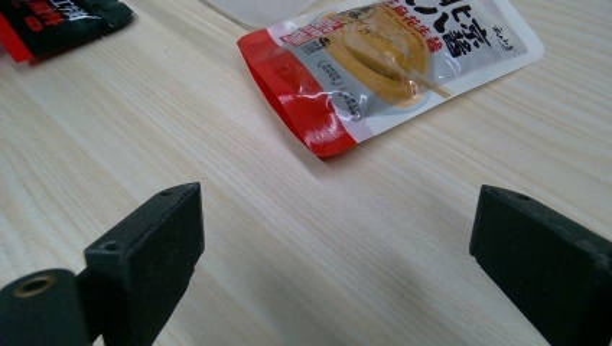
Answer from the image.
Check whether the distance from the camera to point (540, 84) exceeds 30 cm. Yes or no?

No.

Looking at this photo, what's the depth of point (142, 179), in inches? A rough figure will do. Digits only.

6

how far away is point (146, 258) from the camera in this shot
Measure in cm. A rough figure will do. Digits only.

6

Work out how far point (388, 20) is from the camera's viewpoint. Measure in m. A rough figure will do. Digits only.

0.17

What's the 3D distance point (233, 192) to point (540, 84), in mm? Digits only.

174

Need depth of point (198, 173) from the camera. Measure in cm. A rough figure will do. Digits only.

14

